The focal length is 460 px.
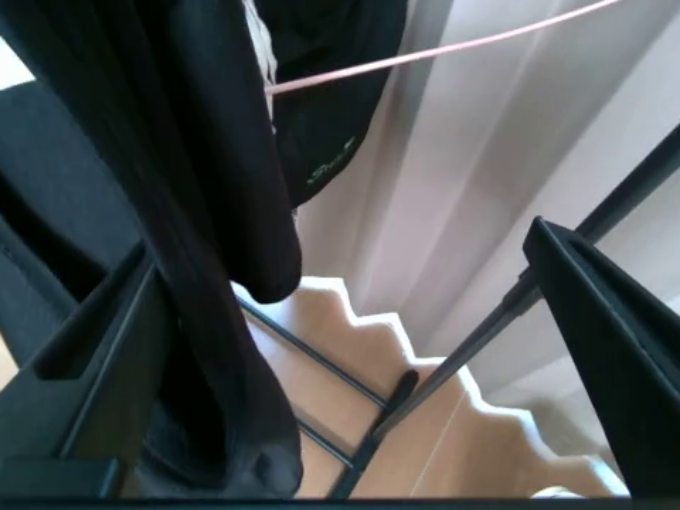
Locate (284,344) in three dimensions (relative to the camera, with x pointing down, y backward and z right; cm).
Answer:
(24.1, -122.5, -15.0)

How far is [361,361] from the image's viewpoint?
1229 millimetres

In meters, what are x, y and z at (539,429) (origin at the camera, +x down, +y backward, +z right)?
(0.442, -1.165, 0.502)

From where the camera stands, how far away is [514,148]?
667 millimetres

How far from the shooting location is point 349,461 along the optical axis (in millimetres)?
1087

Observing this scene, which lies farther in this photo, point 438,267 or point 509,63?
point 438,267

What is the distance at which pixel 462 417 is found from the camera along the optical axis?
1196mm

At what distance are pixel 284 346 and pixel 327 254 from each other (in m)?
0.278

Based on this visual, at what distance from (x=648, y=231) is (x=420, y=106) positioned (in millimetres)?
364

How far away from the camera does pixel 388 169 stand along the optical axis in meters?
0.807

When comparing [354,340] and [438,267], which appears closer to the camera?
[438,267]

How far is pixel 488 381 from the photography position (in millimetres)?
1141

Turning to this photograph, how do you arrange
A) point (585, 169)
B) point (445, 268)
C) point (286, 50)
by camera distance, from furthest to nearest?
point (445, 268) > point (585, 169) > point (286, 50)

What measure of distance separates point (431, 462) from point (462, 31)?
0.966 m

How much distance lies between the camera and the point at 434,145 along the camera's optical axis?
730 mm

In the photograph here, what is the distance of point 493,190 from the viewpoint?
2.427ft

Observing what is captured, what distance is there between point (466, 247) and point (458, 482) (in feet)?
2.038

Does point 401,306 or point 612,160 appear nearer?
point 612,160

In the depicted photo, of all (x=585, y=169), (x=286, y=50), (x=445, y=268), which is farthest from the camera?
(x=445, y=268)

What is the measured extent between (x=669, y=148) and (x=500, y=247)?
1.601ft

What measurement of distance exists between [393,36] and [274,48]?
0.687 ft

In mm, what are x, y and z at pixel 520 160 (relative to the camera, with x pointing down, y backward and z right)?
(-136, -668, 260)

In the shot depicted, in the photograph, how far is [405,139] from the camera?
0.727m
